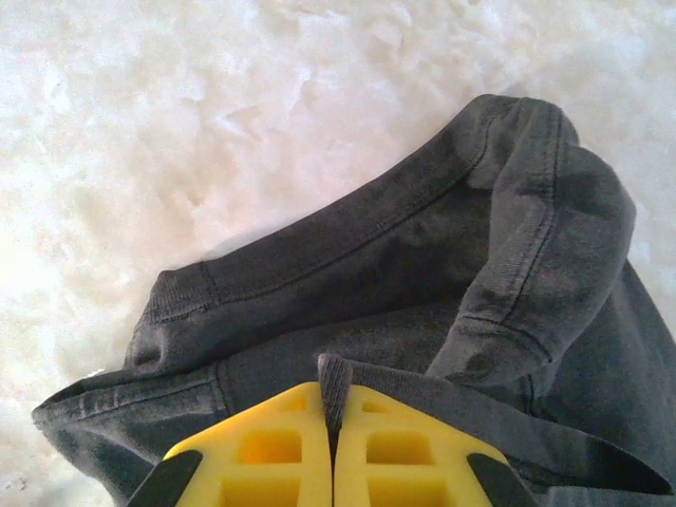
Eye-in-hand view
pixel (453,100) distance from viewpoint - 209 mm
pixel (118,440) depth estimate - 160 mm
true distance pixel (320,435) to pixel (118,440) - 129 mm
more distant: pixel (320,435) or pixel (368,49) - pixel (368,49)
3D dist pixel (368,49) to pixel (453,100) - 50 mm
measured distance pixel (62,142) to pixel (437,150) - 169 mm
